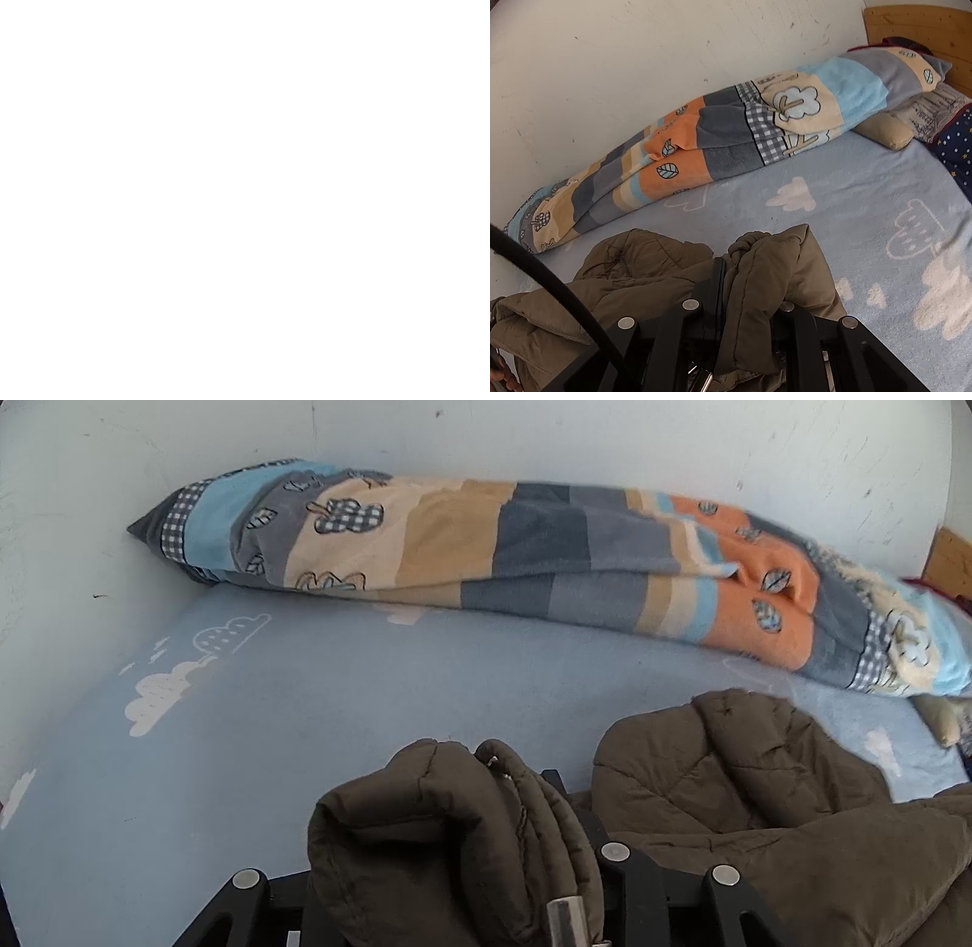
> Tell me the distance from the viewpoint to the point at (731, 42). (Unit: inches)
27.3 inches.
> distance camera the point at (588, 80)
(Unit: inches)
27.1 inches.
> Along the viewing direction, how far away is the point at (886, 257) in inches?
8.3 inches.
